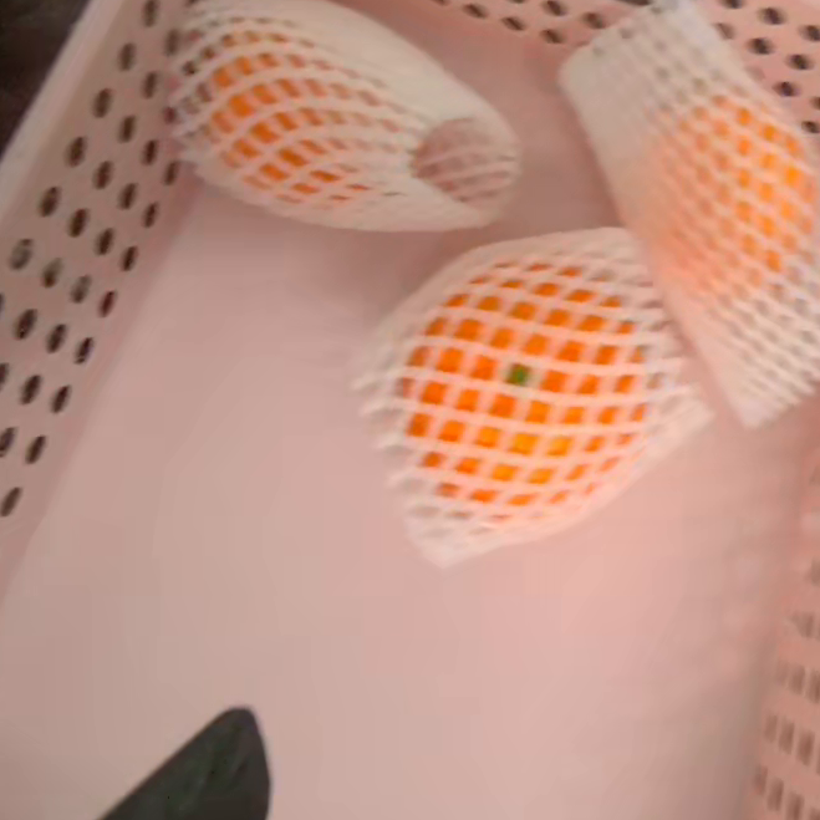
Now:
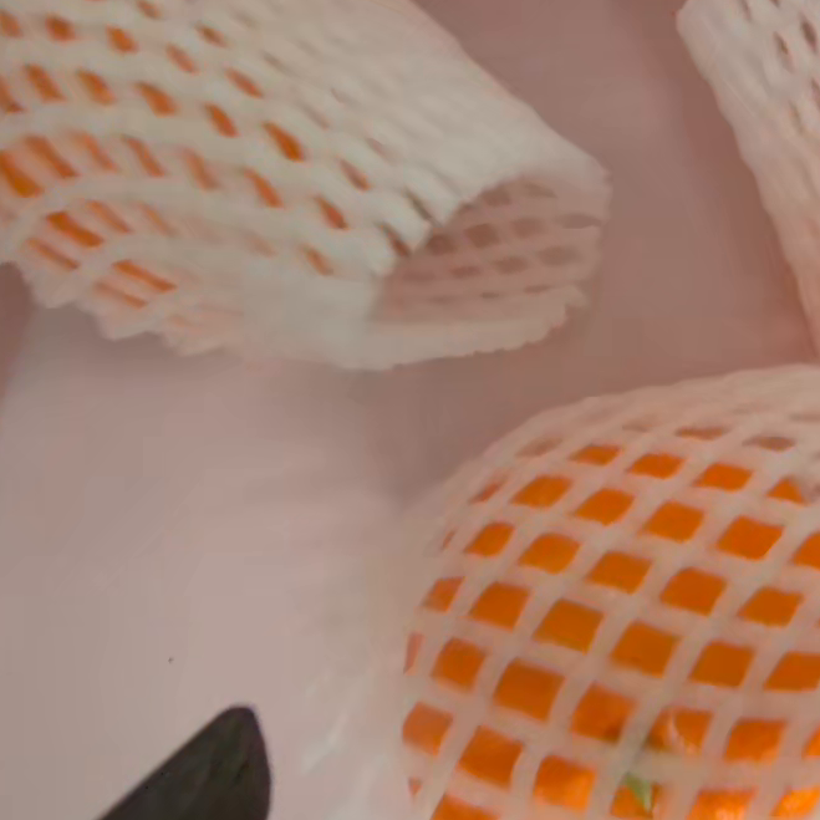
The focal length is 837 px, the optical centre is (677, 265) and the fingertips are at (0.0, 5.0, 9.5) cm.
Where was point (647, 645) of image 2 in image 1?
[537, 342]
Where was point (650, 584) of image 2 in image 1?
[538, 315]
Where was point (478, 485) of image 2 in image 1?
[445, 281]
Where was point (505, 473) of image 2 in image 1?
[460, 274]
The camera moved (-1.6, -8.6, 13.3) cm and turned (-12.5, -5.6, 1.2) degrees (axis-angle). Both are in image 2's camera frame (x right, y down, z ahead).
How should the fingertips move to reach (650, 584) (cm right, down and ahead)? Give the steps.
Same point in image 1: (538, 315)
Lens distortion: small
With the camera's turn undone = (538, 315) rotated by (12.5, 5.6, -1.2) degrees = (619, 134)
Parallax in y = 134 - 584 = -450 px
Pixels from centre = 134 - 265 = -131 px
Depth = (focal length * move down - pixels from centre * move ahead) / parallax = (837 * (-8.6) - (-131) * 13.3) / (-450) = (-7198.2 - (-1742.3)) / (-450) = -5455.9 / (-450) = 12.1 cm
Right of the camera ≈ -0.4 cm
Down from the camera ≈ 4.3 cm
Offset = (right, down, depth) - fingertips = (-0.4, 4.3, 12.1) - (0.0, 5.0, 9.5) = (-0.4, -0.7, 2.6) cm
Between the fingers? no
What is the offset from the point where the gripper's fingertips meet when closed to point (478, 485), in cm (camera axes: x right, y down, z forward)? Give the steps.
Same point in image 1: (445, 281)
Lens distortion: small
With the camera's turn undone = (445, 281) rotated by (12.5, 5.6, -1.2) degrees = (526, 102)
Parallax in y = 102 - 485 = -383 px
Pixels from centre = 102 - 265 = -163 px
Depth = (focal length * move down - pixels from centre * move ahead) / parallax = (837 * (-8.6) - (-163) * 13.3) / (-383) = (-7198.2 - (-2167.9)) / (-383) = -5030.3 / (-383) = 13.1 cm
Right of the camera ≈ -3.1 cm
Down from the camera ≈ 3.2 cm
Offset = (right, down, depth) - fingertips = (-3.1, 3.2, 13.1) - (0.0, 5.0, 9.5) = (-3.1, -1.8, 3.6) cm
Between the fingers? no
